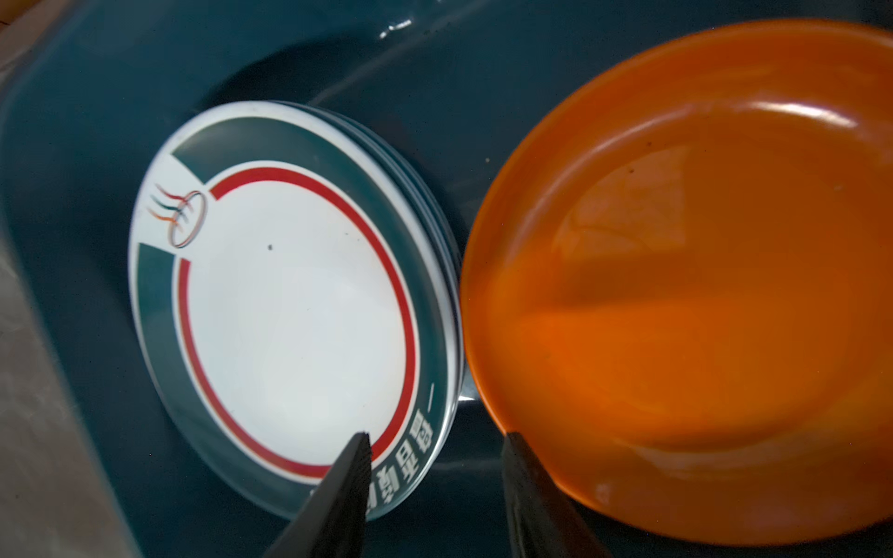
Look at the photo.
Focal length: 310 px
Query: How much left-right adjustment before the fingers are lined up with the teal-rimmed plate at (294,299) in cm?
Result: left by 6.9 cm
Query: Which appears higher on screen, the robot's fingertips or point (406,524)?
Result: the robot's fingertips
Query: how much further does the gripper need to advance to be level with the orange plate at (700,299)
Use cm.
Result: approximately 2.8 cm
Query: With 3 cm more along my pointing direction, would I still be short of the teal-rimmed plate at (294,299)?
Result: yep
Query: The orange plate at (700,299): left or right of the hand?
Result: right
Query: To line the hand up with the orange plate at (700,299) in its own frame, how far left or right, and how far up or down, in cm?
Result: right by 9.1 cm / up by 3.1 cm
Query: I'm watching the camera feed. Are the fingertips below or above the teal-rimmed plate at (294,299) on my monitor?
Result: below
